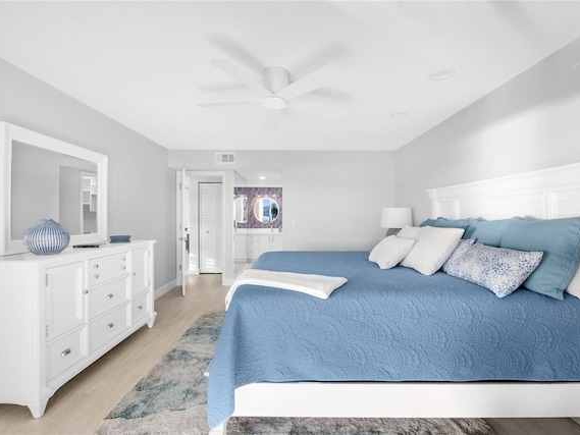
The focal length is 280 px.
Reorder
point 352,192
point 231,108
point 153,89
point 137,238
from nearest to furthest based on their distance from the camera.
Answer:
point 153,89 < point 231,108 < point 137,238 < point 352,192

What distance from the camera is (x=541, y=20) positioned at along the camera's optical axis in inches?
62.9

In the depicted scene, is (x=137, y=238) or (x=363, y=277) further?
(x=137, y=238)

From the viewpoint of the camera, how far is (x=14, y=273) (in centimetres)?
174

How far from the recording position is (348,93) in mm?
2555

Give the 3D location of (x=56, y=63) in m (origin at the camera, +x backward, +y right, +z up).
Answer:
(-2.06, -1.72, 1.14)

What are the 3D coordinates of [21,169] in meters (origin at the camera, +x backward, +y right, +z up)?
(-2.14, -2.05, 0.37)

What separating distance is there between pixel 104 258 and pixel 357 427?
2.33m

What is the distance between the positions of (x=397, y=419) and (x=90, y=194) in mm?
3320

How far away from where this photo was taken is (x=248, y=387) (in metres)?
1.51

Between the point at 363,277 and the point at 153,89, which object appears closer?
the point at 363,277

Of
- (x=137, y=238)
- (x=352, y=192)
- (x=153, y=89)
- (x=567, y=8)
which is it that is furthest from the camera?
(x=352, y=192)

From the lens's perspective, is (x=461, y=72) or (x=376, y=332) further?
(x=461, y=72)

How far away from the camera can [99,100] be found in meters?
2.71

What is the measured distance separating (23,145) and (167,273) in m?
2.89

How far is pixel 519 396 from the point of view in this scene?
1.51 meters

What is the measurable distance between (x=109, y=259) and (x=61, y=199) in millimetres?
704

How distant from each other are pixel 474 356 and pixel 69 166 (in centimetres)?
347

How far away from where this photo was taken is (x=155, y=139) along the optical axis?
4.11 m

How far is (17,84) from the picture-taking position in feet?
6.96

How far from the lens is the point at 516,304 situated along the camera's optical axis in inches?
60.6

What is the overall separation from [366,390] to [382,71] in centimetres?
220

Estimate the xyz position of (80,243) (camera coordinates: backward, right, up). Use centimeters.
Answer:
(-268, -201, -25)
